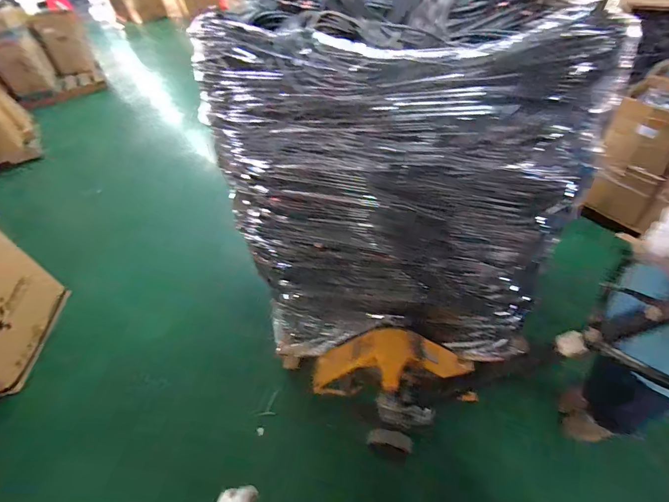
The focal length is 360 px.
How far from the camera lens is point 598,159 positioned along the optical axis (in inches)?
71.93

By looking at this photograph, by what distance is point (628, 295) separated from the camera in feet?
2.73

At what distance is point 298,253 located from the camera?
1.29m

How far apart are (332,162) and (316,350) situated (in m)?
0.89

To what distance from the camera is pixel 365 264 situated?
4.175 feet

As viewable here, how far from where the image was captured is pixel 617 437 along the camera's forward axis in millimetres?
1058

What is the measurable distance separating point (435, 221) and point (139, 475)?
5.249 feet

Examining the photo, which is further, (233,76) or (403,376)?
(403,376)

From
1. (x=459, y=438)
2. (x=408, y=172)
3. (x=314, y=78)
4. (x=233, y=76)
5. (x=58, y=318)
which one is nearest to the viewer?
(x=314, y=78)

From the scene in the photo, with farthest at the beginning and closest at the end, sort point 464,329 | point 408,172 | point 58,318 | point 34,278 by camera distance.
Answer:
point 58,318 → point 34,278 → point 464,329 → point 408,172

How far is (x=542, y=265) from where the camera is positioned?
1166 mm

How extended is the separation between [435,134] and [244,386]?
143.6 cm

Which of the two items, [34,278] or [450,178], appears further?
[34,278]

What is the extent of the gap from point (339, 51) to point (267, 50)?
186 mm

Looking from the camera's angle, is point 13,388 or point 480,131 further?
point 13,388

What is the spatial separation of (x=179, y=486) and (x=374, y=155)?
1.56 metres

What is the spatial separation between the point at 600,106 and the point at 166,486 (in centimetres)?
201.2

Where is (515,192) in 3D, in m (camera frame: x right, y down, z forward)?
(0.518, -0.168, 0.976)

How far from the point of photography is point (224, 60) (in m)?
0.94

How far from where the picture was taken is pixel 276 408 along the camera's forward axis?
1.65 metres

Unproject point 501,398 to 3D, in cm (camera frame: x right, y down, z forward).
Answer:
(53.6, 47.0, 111.4)

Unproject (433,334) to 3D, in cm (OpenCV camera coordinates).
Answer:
(38.7, 32.2, 136.4)

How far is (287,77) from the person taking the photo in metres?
0.86
